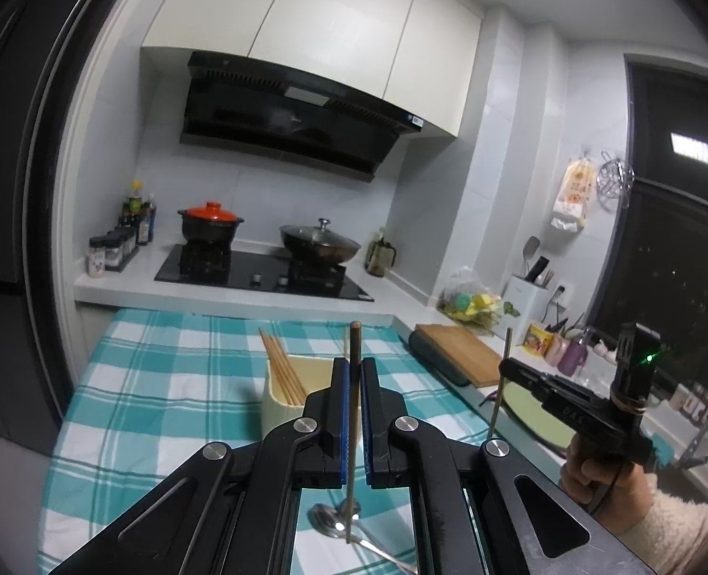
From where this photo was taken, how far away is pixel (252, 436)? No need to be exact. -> The range from the camera to pixel (252, 436) is 0.42 metres.
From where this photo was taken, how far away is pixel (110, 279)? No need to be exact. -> The range from the camera to pixel (110, 279) is 0.62 metres.
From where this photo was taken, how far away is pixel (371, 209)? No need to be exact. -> The range from the camera to pixel (371, 209) is 1.46 metres.
